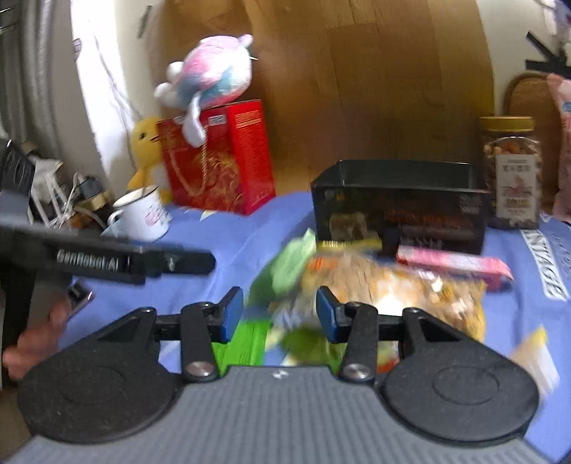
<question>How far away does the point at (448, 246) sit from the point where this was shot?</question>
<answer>The point at (448, 246) sits 24.0cm from the camera.</answer>
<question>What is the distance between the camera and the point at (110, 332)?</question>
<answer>The camera is separated from the point at (110, 332) by 6.8cm.</answer>
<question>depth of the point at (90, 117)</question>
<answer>The distance between the lens and the point at (90, 117) is 57.4cm.</answer>
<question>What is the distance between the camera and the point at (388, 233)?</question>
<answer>The point at (388, 233) lies at roughly 26.5cm from the camera.</answer>
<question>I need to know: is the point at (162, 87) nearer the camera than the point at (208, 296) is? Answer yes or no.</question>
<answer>No.</answer>
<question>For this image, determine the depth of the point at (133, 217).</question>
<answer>The z-distance from the camera to the point at (133, 217) is 41.8cm.</answer>
